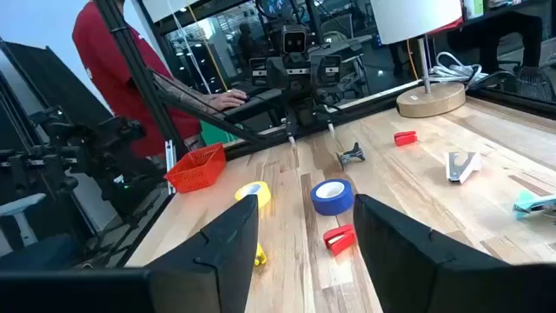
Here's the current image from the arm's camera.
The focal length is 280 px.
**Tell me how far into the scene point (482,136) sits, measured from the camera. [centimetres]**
46.6

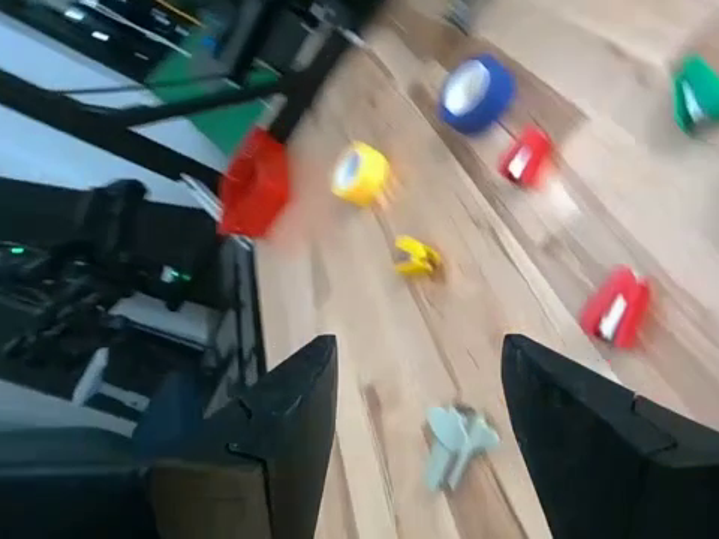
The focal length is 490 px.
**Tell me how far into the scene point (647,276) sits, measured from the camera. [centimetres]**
25.6

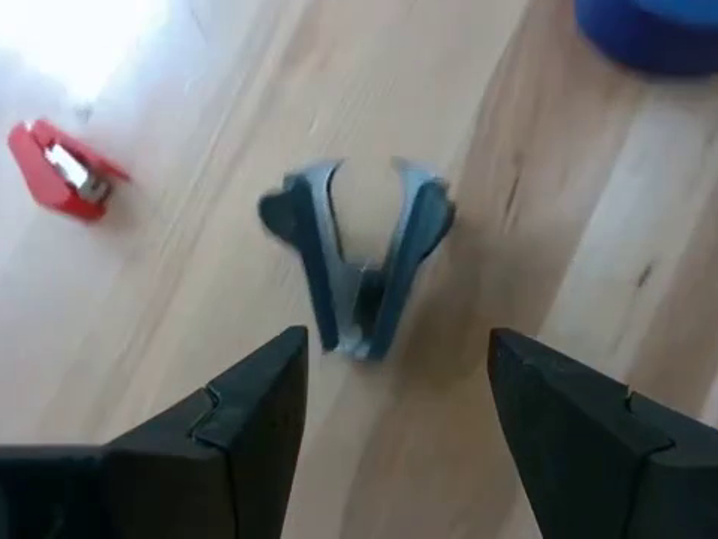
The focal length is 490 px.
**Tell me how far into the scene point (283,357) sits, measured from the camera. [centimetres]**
8.7

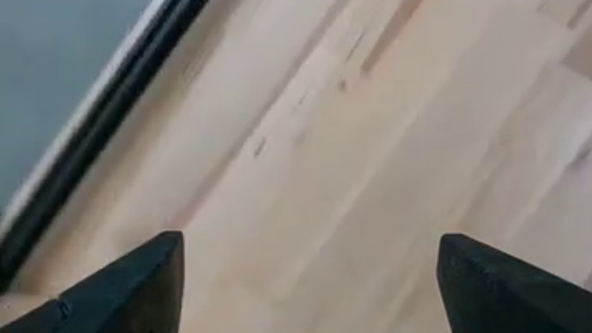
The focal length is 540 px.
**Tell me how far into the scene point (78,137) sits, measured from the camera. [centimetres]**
40.7

